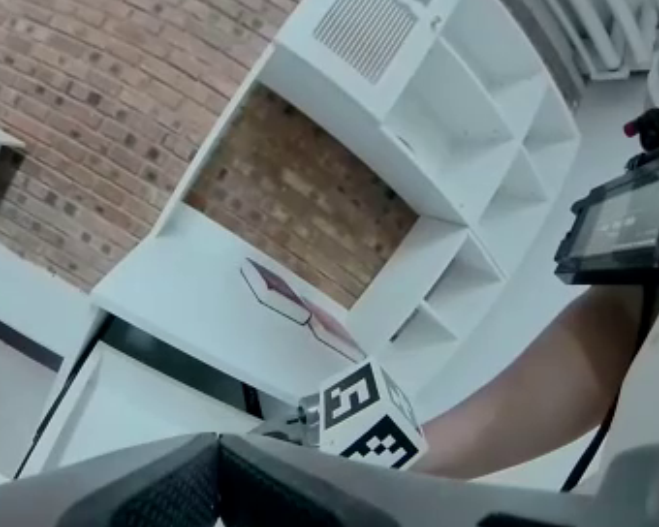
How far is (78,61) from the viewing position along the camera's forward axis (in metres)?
0.584

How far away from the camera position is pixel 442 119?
104.0 cm

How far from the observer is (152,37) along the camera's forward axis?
66.8cm

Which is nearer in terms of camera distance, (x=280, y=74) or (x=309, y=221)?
(x=280, y=74)

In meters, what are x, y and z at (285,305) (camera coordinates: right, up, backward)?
(-0.106, -0.104, -0.734)

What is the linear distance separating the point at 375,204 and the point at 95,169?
0.949 metres

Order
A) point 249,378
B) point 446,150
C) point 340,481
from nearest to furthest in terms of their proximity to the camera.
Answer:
point 340,481 → point 249,378 → point 446,150

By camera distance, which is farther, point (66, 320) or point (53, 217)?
point (66, 320)

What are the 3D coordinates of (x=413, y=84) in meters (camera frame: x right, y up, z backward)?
(0.306, 0.580, -0.948)

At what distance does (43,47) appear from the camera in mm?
514

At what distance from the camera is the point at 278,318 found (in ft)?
2.239

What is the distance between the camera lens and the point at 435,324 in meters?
1.116

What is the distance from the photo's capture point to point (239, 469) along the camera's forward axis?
81 mm

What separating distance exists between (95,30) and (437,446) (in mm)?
1217

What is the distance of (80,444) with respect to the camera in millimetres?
241

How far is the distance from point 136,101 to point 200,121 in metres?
0.208

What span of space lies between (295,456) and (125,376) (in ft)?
1.365

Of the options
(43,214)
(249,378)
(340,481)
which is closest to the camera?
(340,481)

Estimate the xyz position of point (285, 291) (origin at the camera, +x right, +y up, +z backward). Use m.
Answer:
(-0.115, -0.076, -0.794)

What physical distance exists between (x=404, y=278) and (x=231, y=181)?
62.6cm

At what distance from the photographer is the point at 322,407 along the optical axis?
24.3cm

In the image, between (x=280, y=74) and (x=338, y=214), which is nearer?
(x=280, y=74)

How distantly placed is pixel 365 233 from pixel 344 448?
0.954 meters
